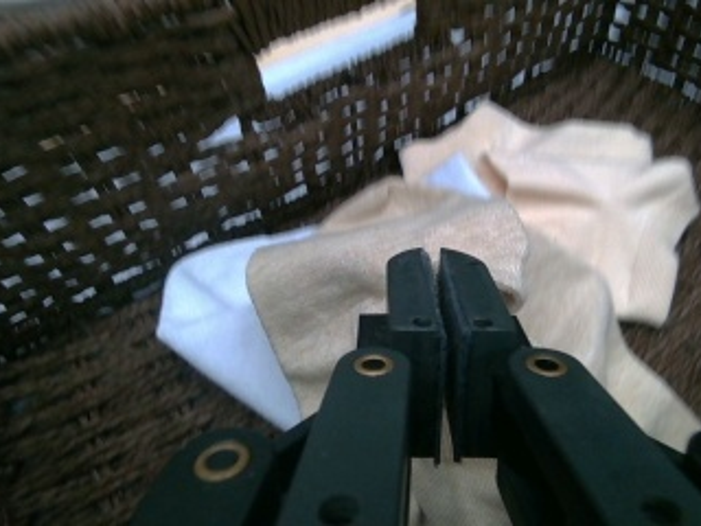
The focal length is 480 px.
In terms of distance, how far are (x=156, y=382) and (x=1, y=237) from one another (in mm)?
74

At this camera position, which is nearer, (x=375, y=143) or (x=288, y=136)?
(x=288, y=136)

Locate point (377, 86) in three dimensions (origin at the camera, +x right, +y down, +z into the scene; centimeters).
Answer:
(1.3, -7.9, 21.3)

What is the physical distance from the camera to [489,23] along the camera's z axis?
0.225 metres

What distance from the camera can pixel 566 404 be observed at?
6.1 centimetres

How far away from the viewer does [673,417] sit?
16.2 cm

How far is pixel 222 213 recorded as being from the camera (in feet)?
0.703

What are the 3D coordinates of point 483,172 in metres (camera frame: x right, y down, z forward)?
(0.059, -0.040, 0.206)

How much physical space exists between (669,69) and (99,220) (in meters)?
0.303

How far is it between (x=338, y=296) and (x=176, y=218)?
101 millimetres

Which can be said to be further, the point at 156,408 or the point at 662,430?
the point at 156,408

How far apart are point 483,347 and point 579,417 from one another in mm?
21

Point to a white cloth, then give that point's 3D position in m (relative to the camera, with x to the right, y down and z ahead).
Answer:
(215, 329), at (-0.049, 0.025, 0.180)

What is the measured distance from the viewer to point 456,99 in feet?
0.811

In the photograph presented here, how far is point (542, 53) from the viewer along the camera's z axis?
264 mm

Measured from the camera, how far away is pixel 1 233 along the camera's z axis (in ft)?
0.559

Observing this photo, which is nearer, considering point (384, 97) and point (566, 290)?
point (566, 290)

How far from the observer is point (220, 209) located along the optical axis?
8.32 inches
